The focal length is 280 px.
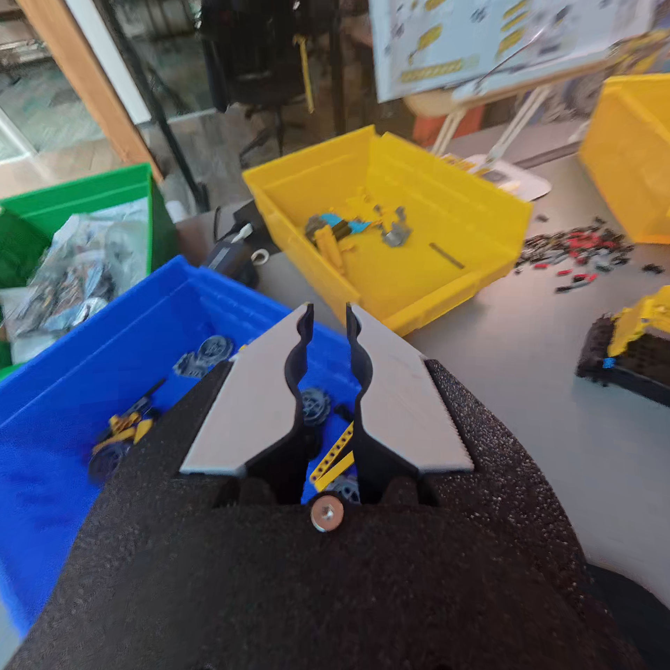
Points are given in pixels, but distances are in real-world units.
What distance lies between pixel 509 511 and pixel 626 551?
0.858 ft

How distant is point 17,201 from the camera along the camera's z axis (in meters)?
0.40

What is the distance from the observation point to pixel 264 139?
210.7 cm

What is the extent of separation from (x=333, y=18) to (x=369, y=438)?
2.26m

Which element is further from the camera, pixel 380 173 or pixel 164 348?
pixel 380 173

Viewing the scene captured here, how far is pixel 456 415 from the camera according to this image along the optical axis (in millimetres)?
77

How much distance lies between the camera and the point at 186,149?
2.47m

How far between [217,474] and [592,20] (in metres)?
0.57

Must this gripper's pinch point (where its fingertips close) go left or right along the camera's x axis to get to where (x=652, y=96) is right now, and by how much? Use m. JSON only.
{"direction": "right", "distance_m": 0.502}

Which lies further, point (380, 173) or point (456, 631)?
point (380, 173)

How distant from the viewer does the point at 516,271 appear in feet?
1.21

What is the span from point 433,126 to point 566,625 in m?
2.39

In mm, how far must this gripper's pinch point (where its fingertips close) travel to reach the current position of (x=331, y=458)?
156

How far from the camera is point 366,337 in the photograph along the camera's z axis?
10.8 centimetres

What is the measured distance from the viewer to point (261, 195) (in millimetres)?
343

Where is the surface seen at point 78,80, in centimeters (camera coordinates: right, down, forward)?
(-147.0, -146.0, 161.0)

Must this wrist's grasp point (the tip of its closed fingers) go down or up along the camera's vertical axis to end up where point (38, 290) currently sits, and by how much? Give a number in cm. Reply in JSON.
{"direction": "up", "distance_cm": 4.1}

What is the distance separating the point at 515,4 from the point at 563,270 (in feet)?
0.92

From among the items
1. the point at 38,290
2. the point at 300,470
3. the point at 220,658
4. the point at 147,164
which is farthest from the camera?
the point at 147,164

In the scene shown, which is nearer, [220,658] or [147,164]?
[220,658]

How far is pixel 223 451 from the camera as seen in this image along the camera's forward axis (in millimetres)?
67

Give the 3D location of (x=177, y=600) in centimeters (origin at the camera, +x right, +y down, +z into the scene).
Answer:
(-2.3, 3.9, 4.2)

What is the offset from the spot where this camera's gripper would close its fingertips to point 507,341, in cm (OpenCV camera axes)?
(19.2, 2.1, 16.0)

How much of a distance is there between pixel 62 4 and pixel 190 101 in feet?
5.87

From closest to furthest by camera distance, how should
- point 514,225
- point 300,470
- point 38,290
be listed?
1. point 300,470
2. point 514,225
3. point 38,290

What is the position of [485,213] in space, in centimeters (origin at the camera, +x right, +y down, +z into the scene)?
(17.4, -14.1, 32.6)

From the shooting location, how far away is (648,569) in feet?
0.65
